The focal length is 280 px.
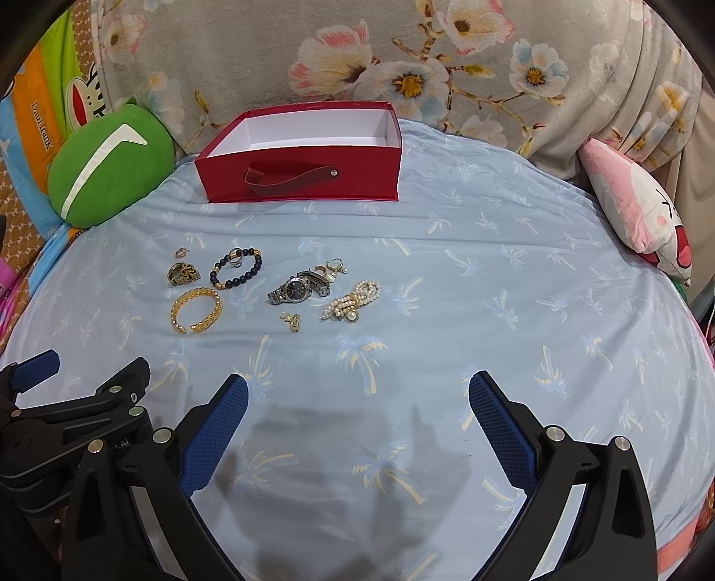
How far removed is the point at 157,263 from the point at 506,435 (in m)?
0.41

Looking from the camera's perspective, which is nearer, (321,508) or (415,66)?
(321,508)

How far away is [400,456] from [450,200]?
391 millimetres

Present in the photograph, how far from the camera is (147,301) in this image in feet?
0.85

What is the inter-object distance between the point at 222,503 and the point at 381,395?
0.483ft

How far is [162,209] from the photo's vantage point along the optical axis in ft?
1.33

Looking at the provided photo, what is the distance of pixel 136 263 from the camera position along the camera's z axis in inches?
12.08

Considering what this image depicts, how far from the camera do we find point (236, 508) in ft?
0.45

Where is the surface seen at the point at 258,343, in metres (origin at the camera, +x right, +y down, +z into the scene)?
(-0.089, 0.038, 0.231)

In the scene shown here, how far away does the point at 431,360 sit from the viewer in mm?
224

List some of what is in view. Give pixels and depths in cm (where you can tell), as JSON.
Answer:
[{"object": "floral blanket", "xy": [402, 58]}, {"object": "gold open bangle", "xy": [195, 309]}, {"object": "green cushion", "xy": [107, 170]}, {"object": "gold chain watch", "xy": [182, 273]}, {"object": "black bead bracelet", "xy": [237, 267]}, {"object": "silver watch", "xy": [298, 285], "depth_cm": 26.2}]

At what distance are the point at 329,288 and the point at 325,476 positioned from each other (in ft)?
0.57

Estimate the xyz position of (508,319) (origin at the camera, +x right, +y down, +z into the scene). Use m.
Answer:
(0.153, 0.020, 0.255)

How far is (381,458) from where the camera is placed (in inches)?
6.67

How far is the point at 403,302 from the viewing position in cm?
26.8

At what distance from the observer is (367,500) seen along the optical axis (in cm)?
14.9

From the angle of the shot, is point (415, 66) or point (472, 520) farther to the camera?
point (415, 66)

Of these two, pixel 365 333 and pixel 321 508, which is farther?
pixel 365 333
